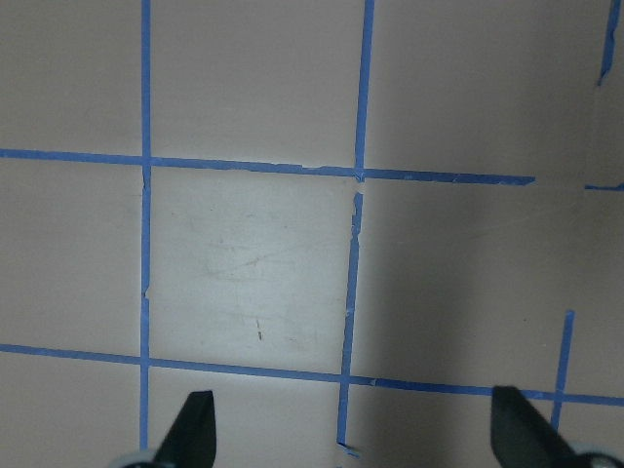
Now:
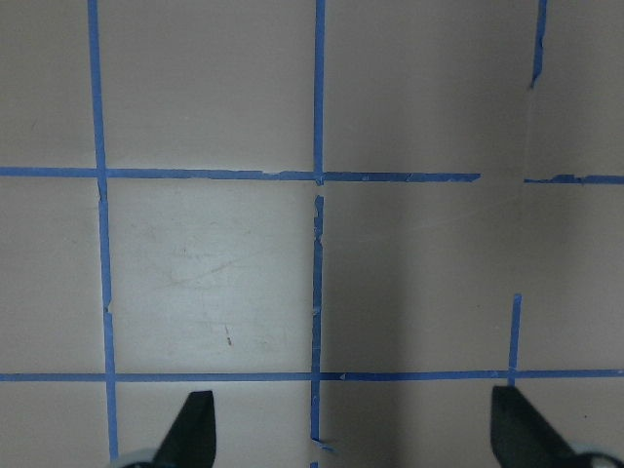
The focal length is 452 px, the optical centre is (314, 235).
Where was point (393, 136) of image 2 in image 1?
[440, 134]
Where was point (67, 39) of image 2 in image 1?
[121, 30]
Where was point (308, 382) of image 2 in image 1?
[337, 384]
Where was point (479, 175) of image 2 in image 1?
[533, 178]
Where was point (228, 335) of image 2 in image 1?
[259, 330]
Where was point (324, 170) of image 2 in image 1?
[365, 166]
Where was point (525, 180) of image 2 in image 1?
[586, 187]
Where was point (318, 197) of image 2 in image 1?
[357, 194]
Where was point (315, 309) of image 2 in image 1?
[348, 310]
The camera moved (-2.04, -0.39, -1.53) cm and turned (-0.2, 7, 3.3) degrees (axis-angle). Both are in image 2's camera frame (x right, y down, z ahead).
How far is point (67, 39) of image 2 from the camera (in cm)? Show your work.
Match in image 1: (121, 30)
Lens distortion: small
Without the rotation = (121, 30) rotated by (0.2, -7, -3.3) degrees = (39, 29)
Parallax in x = 39 − 67 = -28 px
Pixels from centre = 39 − 314 = -275 px
Depth = (focal length × move right − pixels from centre × move ahead) / parallax = (452 × (-2.04) − (-275) × (-1.53)) / (-28) = (-922.08 − 420.75) / (-28) = -1342.83 / (-28) = 48.0 cm
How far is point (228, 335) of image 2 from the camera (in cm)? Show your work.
Match in image 1: (259, 330)
Lens distortion: small
Without the rotation = (259, 330) rotated by (0.2, -7, -3.3) degrees = (208, 335)
Parallax in x = 208 − 228 = -20 px
Pixels from centre = 208 − 314 = -106 px
Depth = (focal length × move right − pixels from centre × move ahead) / parallax = (452 × (-2.04) − (-106) × (-1.53)) / (-20) = (-922.08 − 162.18) / (-20) = -1084.26 / (-20) = 54.2 cm
